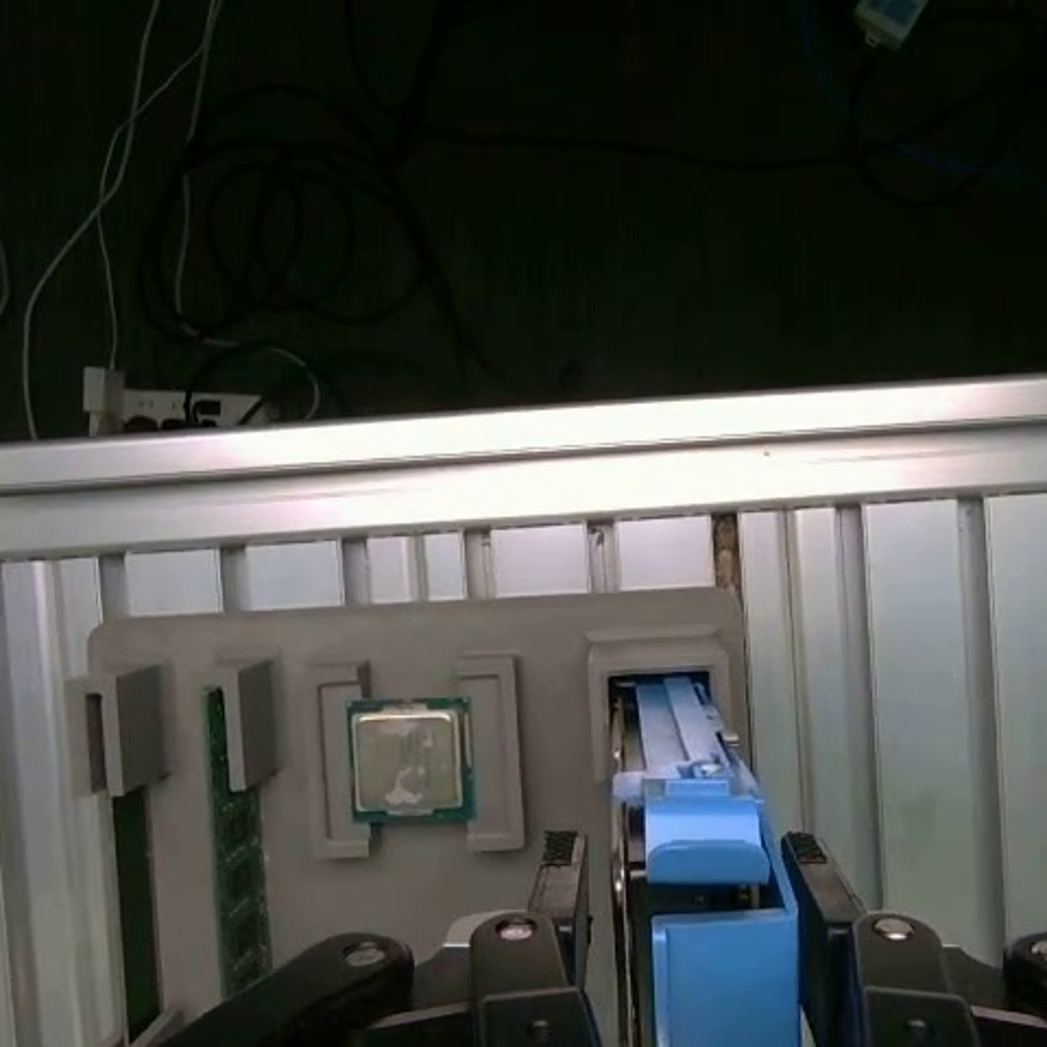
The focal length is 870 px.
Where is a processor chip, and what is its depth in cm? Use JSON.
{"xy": [408, 742], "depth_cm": 26.0}
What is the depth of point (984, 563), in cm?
27.9
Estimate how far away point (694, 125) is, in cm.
108.9
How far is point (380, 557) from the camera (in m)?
0.28
